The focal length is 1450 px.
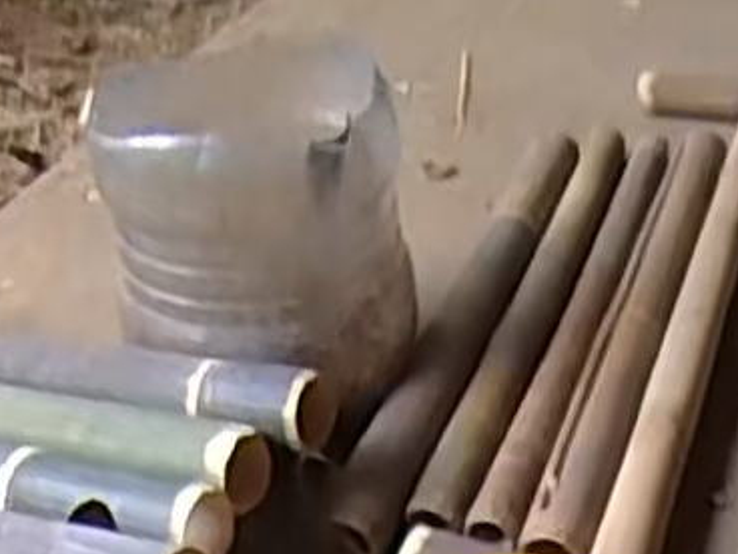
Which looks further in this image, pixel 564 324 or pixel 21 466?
pixel 564 324

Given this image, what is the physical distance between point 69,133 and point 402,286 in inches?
40.53

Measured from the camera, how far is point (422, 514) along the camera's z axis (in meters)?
1.020

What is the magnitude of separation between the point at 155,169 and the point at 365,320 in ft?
0.643

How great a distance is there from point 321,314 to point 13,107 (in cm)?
125.8

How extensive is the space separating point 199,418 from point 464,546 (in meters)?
0.199

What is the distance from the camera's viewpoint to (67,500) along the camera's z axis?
3.087 feet

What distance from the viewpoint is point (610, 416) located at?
1.072m

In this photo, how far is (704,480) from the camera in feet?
3.463

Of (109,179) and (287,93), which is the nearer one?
(109,179)

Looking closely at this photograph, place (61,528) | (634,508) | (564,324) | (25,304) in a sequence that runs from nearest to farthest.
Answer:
(61,528)
(634,508)
(564,324)
(25,304)

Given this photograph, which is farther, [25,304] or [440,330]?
[25,304]

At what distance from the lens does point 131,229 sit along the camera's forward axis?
107.8 cm

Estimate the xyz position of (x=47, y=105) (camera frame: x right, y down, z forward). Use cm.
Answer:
(-48.6, -25.9, 215.6)

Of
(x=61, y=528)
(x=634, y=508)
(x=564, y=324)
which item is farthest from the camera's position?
(x=564, y=324)

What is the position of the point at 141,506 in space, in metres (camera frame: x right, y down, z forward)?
(-0.144, 0.146, 0.918)

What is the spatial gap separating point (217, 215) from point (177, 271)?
0.070m

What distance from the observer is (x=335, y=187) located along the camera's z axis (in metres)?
1.038

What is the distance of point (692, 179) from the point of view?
1354 millimetres

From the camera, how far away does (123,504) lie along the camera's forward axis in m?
0.925

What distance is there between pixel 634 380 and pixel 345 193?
264 millimetres

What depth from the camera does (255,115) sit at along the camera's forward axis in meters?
1.222

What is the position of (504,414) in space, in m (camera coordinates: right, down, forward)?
(0.102, 0.104, 1.117)
